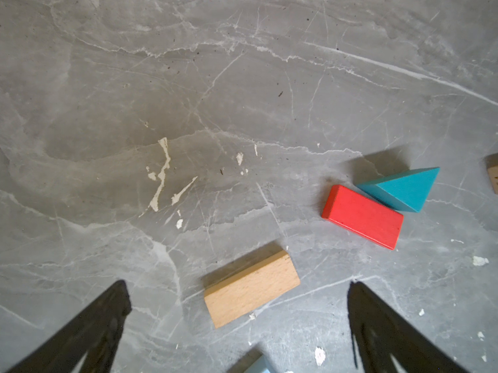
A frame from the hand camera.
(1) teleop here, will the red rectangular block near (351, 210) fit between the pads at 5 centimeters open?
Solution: Yes.
